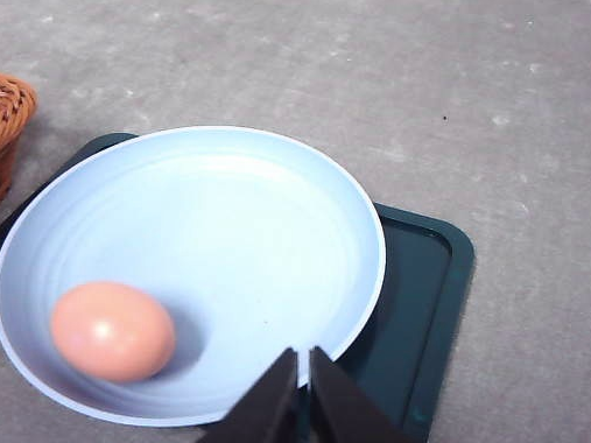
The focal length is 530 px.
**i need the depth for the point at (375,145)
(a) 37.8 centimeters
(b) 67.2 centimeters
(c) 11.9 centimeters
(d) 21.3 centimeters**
(a)

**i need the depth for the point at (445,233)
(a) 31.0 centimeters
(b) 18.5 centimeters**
(a)

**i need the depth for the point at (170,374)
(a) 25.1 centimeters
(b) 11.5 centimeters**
(a)

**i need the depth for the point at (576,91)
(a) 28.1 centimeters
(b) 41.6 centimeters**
(b)

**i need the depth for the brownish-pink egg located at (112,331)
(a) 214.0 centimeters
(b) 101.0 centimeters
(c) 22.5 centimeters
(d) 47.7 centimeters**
(c)

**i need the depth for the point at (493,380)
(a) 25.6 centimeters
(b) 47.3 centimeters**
(a)

